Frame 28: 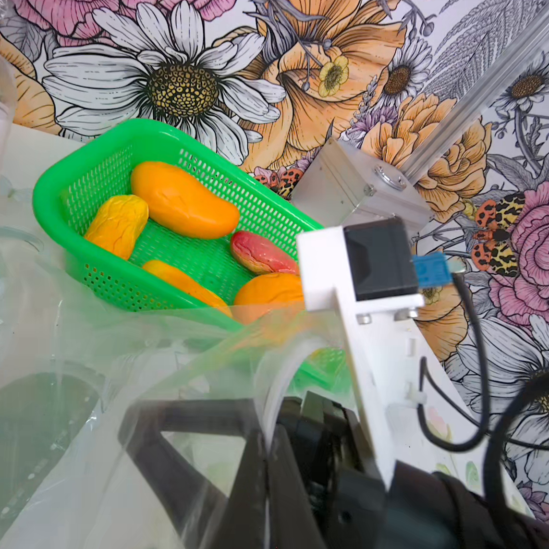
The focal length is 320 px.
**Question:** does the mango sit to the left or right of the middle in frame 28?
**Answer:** left

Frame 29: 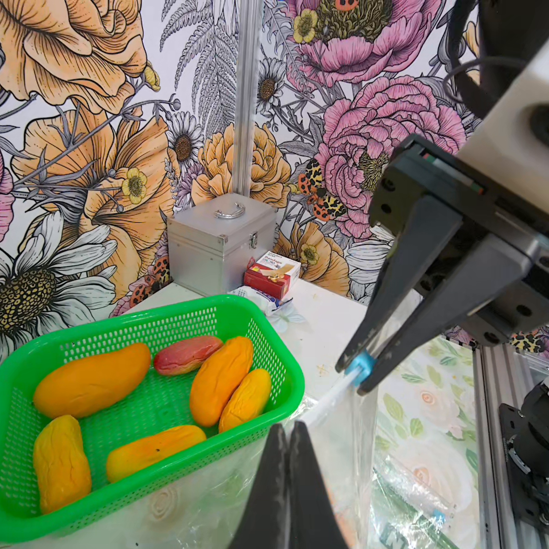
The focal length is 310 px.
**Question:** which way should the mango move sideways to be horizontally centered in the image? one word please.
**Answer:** right

